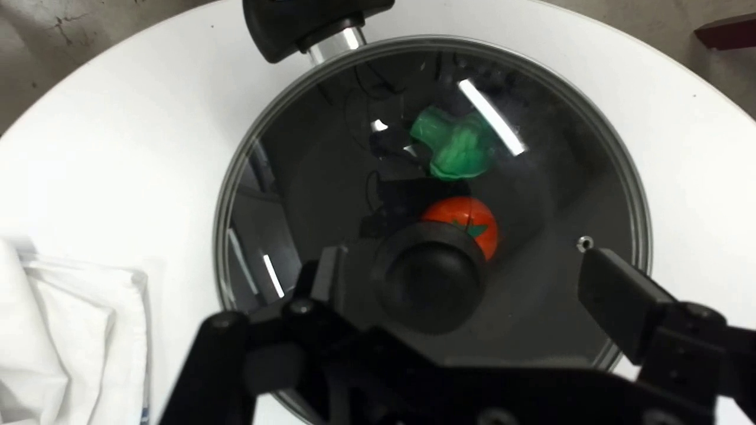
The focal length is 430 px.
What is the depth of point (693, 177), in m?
0.338
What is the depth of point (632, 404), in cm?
7.8
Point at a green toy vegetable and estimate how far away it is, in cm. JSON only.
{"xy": [458, 144], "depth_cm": 31.9}
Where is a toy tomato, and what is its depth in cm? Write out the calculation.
Position in the image: (472, 219)
Edges: (437, 202), (498, 240)
Size in the image = sqrt((498 - 437)**2 + (240 - 202)**2) = 72 px
Actual size ~ 5.7 cm
Depth = focal length * actual size / size in the image = 430 * 5.7 / 72 = 34.0 cm
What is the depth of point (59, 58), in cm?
115.3
